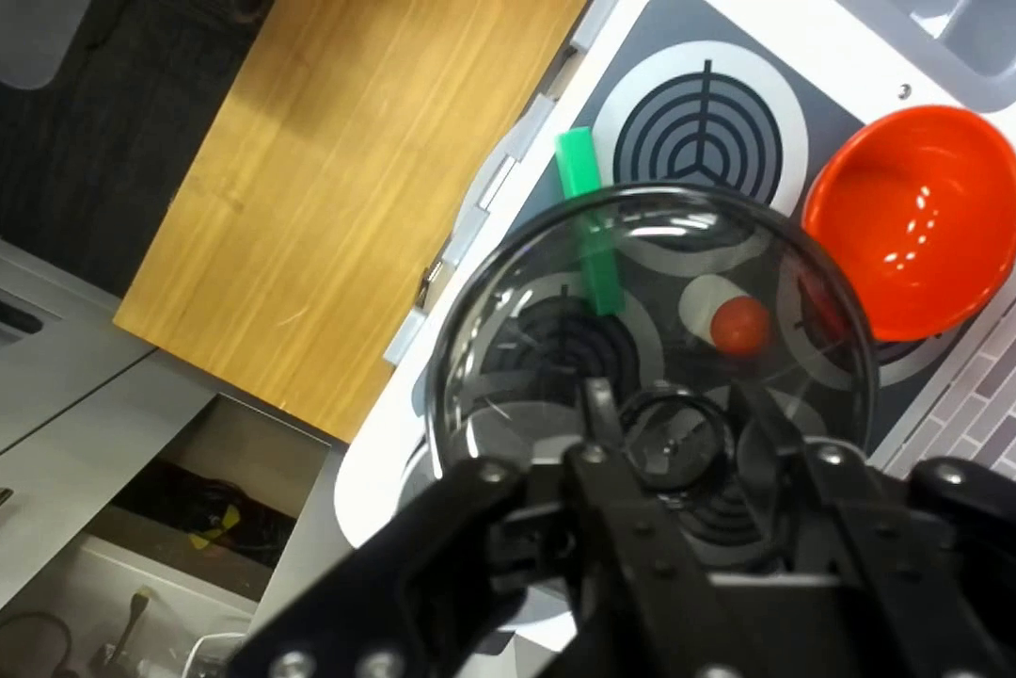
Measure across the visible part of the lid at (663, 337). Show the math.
True span ~ 12.2 cm
Edges: (445, 321), (872, 354)
Span in pixels = sqrt((872 - 445)**2 + (354 - 321)**2) = 428 px
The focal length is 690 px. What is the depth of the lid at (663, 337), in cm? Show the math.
Depth = focal length * true span / span in pixels = 690 * 12.2 / 428 = 19.7 cm
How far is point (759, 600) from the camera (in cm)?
9.2
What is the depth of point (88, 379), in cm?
90.5
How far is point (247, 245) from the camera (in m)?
0.838
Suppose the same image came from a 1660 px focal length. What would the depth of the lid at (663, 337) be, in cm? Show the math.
Depth = focal length * true span / span in pixels = 1660 * 12.2 / 428 = 47.3 cm
